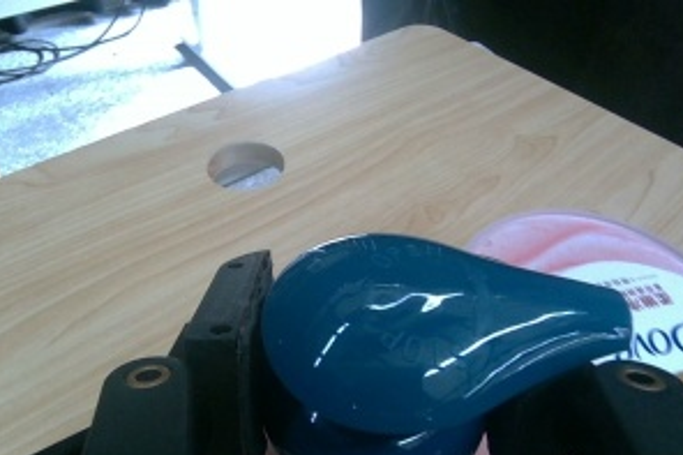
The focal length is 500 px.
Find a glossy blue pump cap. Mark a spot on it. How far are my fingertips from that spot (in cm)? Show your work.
Where the fingertips would meet: pixel (361, 310), depth ≈ 11.4 cm
Glossy blue pump cap: pixel (414, 329), depth ≈ 7.5 cm
Forward = object depth − fingertip depth = 7.5 − 11.4 = -3.9 cm
Right of the fingertips ≈ 0.5 cm
Down from the fingertips ≈ 0.0 cm
Total distance = √(forward² + right² + down²) = √((-3.9)² + 0.5² + 0.0²) = 3.9 cm
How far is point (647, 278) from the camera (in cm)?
17.2
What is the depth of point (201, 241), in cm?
28.3
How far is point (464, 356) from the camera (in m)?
0.074
